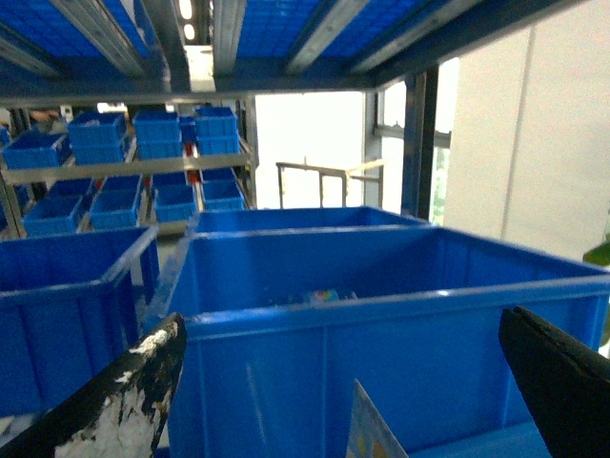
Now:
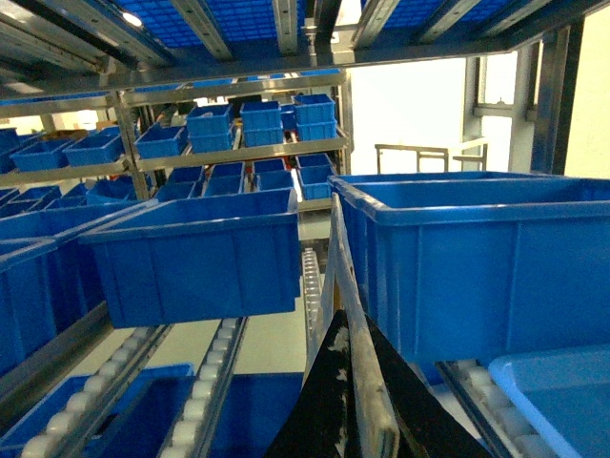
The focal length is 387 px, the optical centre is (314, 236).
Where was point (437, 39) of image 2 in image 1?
[305, 72]
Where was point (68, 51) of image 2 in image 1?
out of view
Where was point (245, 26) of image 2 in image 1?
[65, 42]
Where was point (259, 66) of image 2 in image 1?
[104, 87]
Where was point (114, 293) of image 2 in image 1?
out of view
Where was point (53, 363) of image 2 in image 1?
out of view
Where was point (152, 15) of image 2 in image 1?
out of view
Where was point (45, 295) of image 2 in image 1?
out of view
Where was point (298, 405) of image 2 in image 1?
on the gripper
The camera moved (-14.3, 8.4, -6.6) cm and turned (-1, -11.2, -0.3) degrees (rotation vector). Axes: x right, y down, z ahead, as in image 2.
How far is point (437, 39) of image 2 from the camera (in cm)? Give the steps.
Same point in image 1: (305, 72)
Lens distortion: small
Corrected for the turn = (305, 72) rotated by (1, 11.2, 0.3) degrees = (382, 62)
Parallax in x = 382 - 437 = -55 px
Pixels from centre = 382 - 314 = 68 px
Depth = (focal length * move right - pixels from centre * move ahead) / parallax = (387 * (-14.3) - 68 * (-6.6)) / (-55) = (-5534.1 - (-448.8)) / (-55) = -5085.3 / (-55) = 92.5 cm
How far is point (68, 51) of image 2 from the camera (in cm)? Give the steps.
Same point in image 1: out of view, so can't triangulate
Estimated depth ~ 77.1 cm
